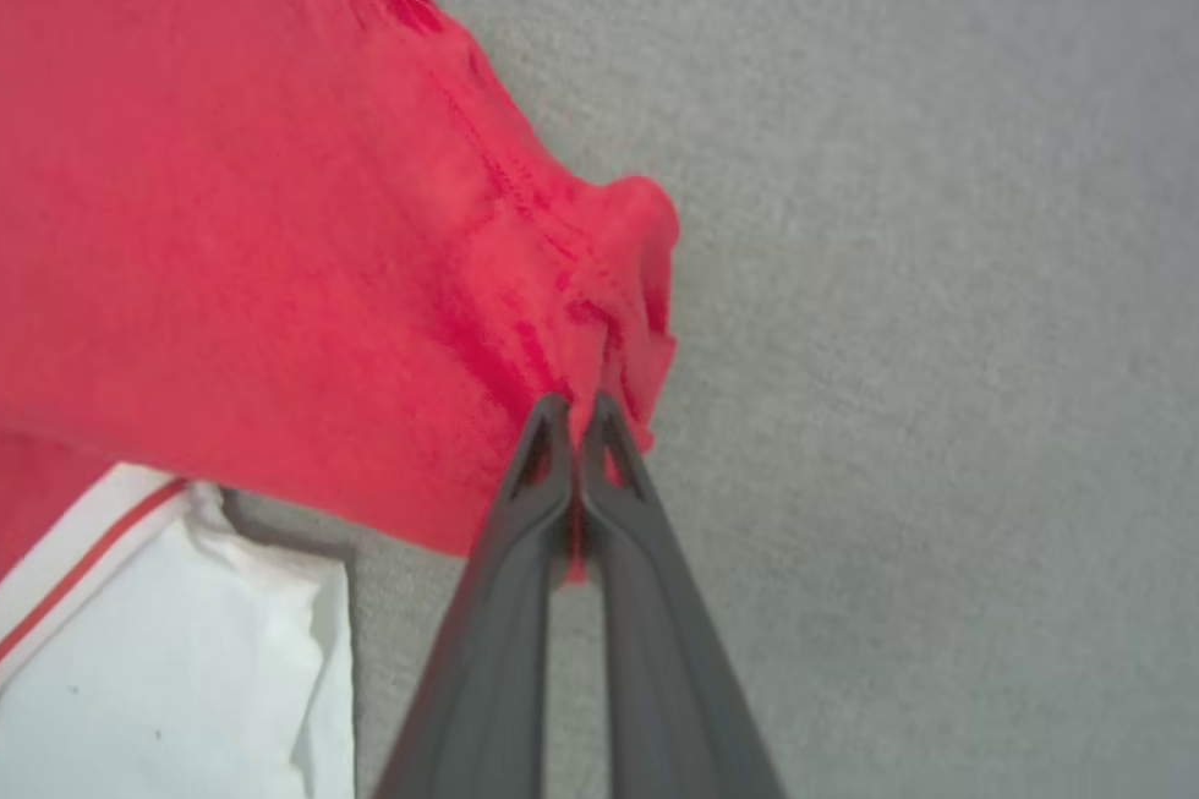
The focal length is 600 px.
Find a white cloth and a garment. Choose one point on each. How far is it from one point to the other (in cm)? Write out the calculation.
White cloth: pixel (173, 713), depth ≈ 16.7 cm
Garment: pixel (184, 190), depth ≈ 16.2 cm
Difference in the image plane ≈ 14.9 cm
Depth difference = 16.7 - 16.2 = 0.5 cm
Straight-line distance = √(difference in the image plane² + depth difference²) = √(14.9² + 0.5²) = 14.9 cm
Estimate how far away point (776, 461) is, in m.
0.19
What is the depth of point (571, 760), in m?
0.18
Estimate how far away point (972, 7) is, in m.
0.21
